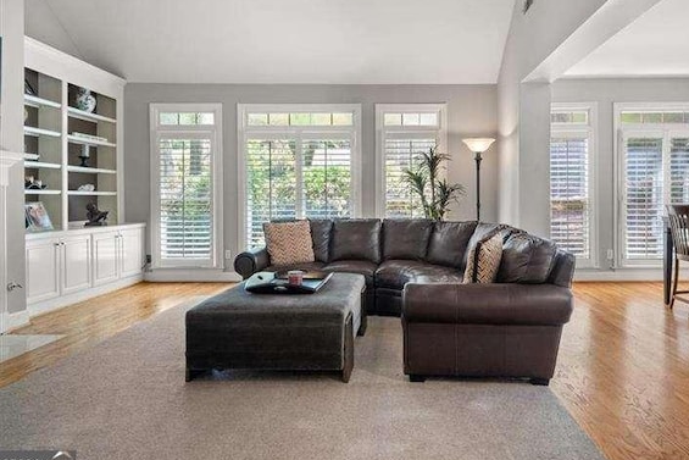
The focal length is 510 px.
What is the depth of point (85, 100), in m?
6.242
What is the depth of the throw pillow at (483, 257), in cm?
334.4
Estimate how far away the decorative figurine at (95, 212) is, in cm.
621.9
